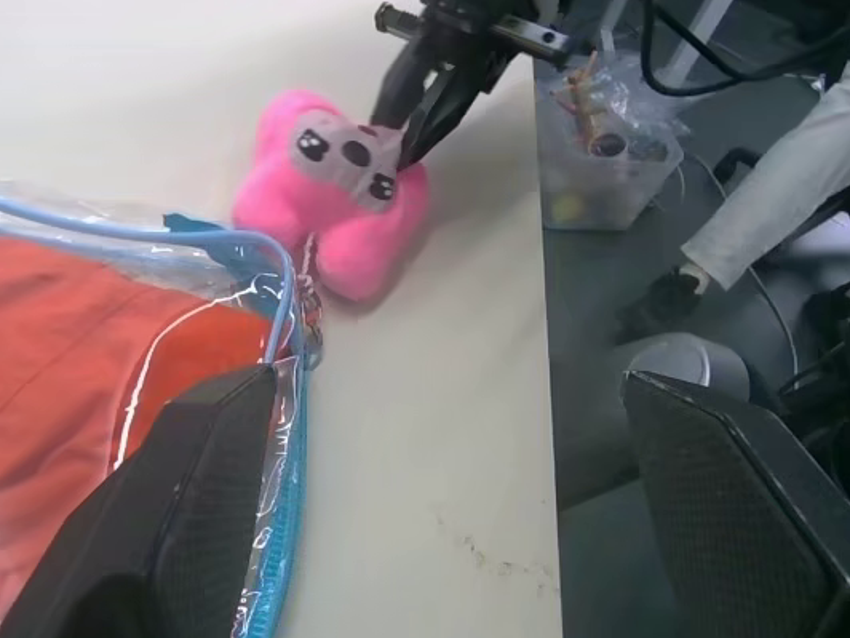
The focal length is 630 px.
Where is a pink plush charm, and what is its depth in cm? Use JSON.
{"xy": [321, 178], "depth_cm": 28.8}
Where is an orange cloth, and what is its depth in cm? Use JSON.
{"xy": [27, 341], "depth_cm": 23.2}
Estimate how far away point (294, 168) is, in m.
0.287
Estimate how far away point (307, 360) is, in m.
0.266
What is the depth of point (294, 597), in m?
0.221
